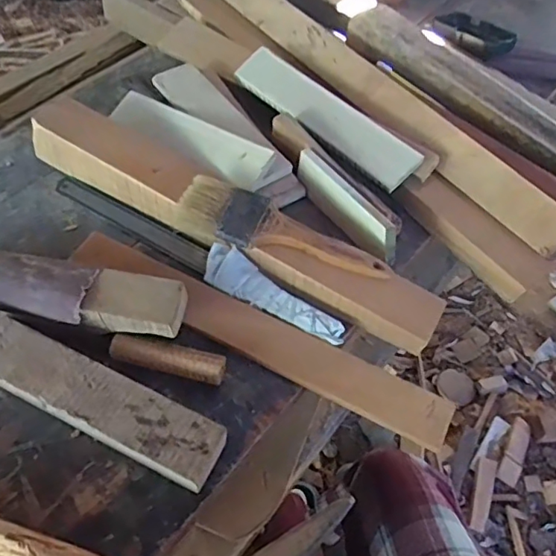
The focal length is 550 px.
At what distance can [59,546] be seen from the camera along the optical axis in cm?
33.1

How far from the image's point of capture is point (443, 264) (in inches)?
24.45

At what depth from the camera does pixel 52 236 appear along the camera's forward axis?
50.2 centimetres

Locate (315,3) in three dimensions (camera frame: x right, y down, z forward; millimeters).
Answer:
(50, -364, 722)

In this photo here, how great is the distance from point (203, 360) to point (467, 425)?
0.89 m

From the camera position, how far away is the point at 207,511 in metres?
0.46

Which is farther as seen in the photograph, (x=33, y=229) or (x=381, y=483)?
(x=381, y=483)

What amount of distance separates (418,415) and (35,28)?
94.60 inches

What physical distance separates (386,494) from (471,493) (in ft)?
1.98

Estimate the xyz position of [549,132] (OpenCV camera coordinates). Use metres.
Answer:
(0.271, -0.145, 0.544)

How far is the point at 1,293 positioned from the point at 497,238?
0.43m

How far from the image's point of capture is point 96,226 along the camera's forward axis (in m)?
0.51

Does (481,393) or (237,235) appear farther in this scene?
(481,393)

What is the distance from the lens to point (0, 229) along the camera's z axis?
50.3cm

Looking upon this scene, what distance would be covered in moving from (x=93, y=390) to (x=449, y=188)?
0.38m

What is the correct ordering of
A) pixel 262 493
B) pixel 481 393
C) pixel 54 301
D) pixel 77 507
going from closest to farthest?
pixel 77 507, pixel 54 301, pixel 262 493, pixel 481 393

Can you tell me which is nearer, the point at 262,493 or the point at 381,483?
the point at 262,493

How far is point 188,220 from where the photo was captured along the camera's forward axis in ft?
1.51

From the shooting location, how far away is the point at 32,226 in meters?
0.51

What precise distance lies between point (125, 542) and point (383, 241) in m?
0.31

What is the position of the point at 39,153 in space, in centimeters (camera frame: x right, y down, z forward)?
(-23.3, -12.2, 53.4)

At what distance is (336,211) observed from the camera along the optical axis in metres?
0.51

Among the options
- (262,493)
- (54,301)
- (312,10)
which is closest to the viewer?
(54,301)
